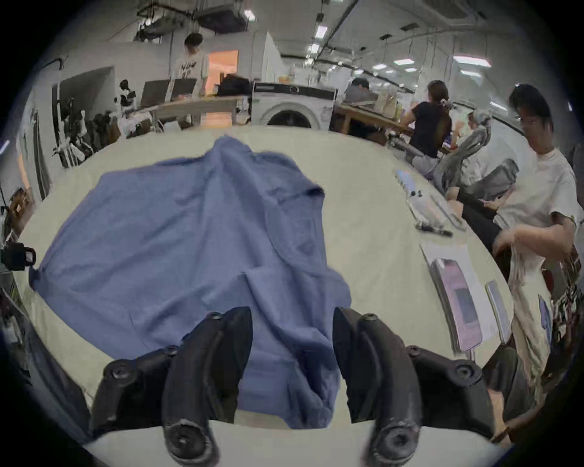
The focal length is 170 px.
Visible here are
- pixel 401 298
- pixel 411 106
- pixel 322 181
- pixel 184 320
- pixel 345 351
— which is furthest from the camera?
pixel 411 106

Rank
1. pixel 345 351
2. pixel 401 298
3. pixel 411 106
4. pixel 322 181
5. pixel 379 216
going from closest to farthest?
pixel 345 351
pixel 401 298
pixel 379 216
pixel 322 181
pixel 411 106

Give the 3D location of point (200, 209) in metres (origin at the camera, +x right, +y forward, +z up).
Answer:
(-0.147, 0.252, 0.039)

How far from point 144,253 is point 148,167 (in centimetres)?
32.4

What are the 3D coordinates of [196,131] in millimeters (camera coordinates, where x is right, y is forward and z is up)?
(-502, 715, 537)

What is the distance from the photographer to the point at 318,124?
1114 mm

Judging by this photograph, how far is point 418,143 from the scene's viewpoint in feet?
3.165

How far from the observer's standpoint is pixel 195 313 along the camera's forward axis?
0.475ft

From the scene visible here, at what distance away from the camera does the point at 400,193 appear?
0.406 metres

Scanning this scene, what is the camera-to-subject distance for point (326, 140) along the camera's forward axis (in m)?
0.699

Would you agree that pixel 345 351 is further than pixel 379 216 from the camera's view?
No

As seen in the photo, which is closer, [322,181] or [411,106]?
[322,181]

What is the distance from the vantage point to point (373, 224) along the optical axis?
0.288 metres

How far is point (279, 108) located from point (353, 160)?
864mm

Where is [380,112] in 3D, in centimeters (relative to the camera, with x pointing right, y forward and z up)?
(67.0, 99.0, 92.2)

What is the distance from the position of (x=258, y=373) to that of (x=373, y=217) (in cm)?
30.2

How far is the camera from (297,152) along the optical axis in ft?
1.651

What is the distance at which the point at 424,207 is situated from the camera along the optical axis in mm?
337

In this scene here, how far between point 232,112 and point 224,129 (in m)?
0.482

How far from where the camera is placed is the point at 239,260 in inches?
7.74

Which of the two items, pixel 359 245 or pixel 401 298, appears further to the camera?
pixel 359 245

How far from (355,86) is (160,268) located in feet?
5.922

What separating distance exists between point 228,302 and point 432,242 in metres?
0.376
